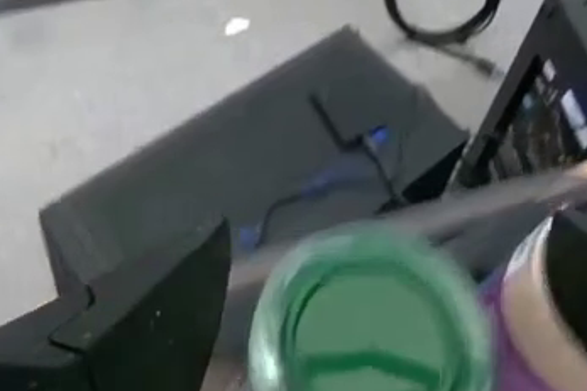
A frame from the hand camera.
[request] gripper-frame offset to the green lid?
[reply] Left by 0.4cm; down by 0.9cm; back by 1.9cm
